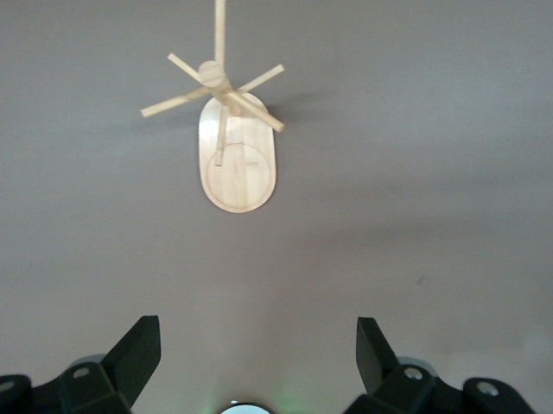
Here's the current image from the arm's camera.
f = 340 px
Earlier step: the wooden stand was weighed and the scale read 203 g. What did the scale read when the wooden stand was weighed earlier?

203 g

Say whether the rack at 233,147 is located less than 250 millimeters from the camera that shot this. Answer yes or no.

no

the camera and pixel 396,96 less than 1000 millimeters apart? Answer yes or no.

yes

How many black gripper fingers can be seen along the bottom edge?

Two fingers.

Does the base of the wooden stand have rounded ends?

Yes, the wooden base has rounded ends.

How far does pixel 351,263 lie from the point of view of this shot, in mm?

about 668 millimeters

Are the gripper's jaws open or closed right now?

The jaws are open, with a wide gap between them.

